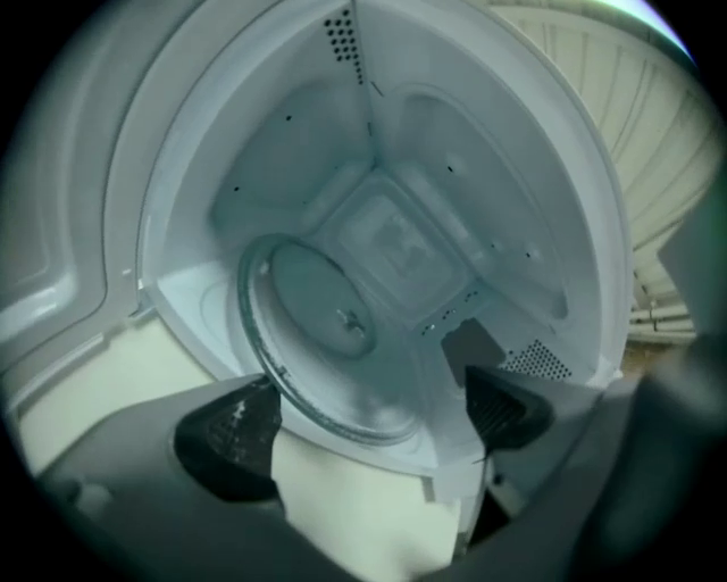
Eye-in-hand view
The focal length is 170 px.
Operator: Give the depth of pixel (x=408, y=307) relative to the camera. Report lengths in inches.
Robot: 12.6in
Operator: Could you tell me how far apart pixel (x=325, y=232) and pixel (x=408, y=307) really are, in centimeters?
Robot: 20.6cm
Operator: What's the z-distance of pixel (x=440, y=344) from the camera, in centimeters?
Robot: 25.5cm
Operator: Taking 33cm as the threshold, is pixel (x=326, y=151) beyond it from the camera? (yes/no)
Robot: no
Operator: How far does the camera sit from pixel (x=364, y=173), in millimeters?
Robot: 230mm
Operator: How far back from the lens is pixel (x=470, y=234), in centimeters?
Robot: 20.3cm
